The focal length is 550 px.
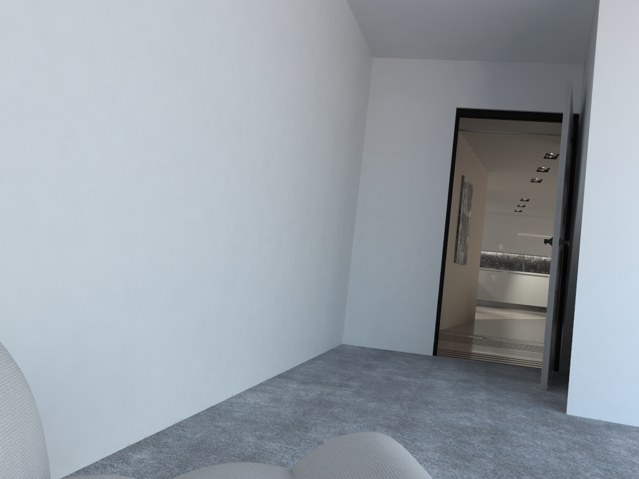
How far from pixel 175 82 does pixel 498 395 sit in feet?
7.97

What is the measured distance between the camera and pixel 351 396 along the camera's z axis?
2.80 metres

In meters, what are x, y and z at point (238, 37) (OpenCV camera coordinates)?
(-0.33, -0.84, 2.33)

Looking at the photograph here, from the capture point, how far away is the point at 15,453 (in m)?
0.70

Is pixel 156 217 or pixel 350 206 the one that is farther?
pixel 350 206

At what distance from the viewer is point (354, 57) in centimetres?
417

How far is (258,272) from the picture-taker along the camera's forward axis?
9.10 feet

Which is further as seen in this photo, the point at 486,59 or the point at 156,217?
the point at 486,59

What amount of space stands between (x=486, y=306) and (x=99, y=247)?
518 inches

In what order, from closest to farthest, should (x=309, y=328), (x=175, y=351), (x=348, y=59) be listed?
(x=175, y=351) → (x=309, y=328) → (x=348, y=59)

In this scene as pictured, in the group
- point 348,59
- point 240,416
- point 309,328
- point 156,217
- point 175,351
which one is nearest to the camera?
point 156,217

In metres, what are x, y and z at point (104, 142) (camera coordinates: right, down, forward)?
(-0.60, -0.27, 1.62)

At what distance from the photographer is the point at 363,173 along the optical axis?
4.73 metres

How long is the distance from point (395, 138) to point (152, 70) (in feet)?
10.2

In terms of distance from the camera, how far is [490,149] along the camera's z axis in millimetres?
7494

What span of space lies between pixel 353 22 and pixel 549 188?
7.06 meters

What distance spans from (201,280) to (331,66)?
198 cm

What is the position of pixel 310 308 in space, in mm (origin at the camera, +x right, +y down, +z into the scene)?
(-59, 459, 3676)

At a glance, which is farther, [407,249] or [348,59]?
[407,249]

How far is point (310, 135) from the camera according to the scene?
10.9 feet

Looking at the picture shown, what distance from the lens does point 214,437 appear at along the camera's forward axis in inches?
79.5

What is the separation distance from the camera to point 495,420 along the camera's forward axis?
2551 millimetres

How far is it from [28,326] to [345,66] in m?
3.04
